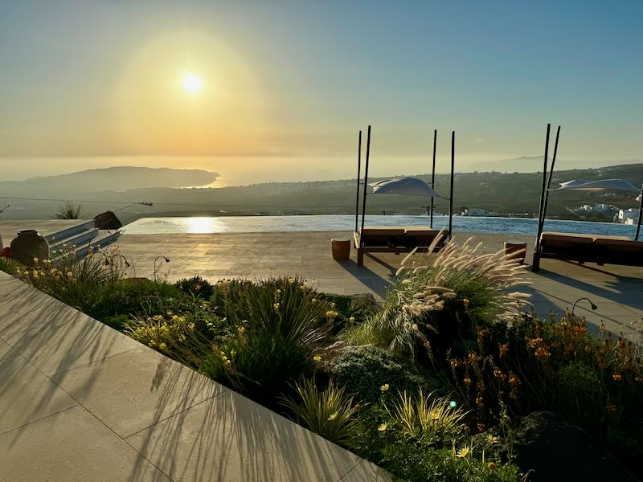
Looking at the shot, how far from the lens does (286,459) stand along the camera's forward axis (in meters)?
2.11

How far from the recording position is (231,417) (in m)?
2.48

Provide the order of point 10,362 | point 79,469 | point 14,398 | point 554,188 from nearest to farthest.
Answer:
point 79,469
point 14,398
point 10,362
point 554,188

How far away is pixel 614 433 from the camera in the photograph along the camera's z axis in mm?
2395

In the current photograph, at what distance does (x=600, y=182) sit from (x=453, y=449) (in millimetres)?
10388

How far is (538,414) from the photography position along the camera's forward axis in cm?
251

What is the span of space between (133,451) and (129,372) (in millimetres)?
1008

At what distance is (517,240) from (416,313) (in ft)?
32.1

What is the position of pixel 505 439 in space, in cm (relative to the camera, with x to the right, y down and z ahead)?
(105, 113, 239)

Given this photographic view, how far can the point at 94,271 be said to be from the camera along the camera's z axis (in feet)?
18.9

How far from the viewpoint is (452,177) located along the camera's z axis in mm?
9633

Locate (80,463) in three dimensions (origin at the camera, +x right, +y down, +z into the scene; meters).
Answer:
(-1.20, 1.11, 2.11)

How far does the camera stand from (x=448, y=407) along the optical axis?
281cm

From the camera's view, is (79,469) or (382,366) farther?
(382,366)

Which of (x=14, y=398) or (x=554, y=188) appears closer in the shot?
(x=14, y=398)

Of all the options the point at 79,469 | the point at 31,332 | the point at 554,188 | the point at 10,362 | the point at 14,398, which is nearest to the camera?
the point at 79,469

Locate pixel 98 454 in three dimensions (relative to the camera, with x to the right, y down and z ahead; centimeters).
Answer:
(-115, 110, 218)

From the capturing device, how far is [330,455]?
2.16 metres

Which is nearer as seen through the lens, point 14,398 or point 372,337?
point 14,398

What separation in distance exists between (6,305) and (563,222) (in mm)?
15775

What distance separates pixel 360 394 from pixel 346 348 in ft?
2.15

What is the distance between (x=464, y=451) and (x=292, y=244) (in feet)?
31.0

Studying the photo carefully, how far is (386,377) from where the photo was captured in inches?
132
